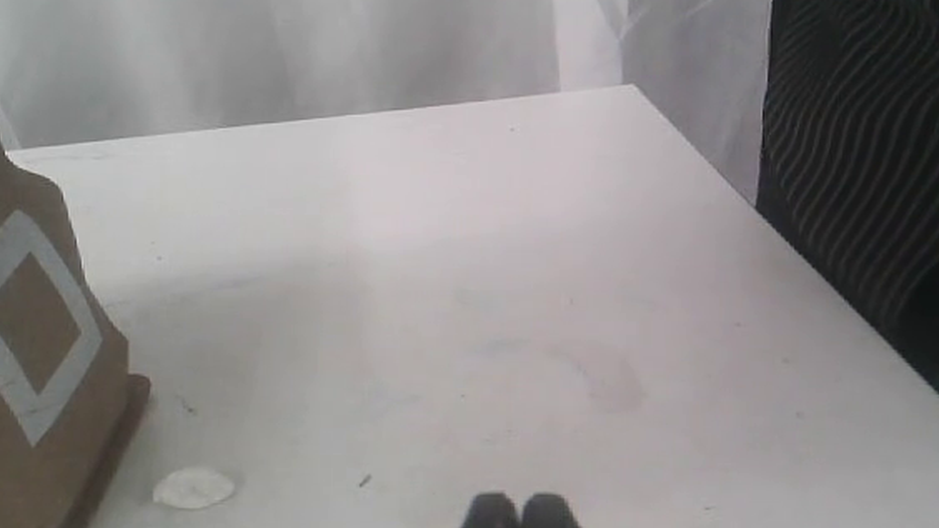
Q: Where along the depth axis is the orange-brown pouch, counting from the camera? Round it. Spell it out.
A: Thirty-one centimetres
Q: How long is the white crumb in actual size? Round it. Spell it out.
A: Three centimetres
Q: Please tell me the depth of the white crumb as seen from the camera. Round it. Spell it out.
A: Thirty-five centimetres
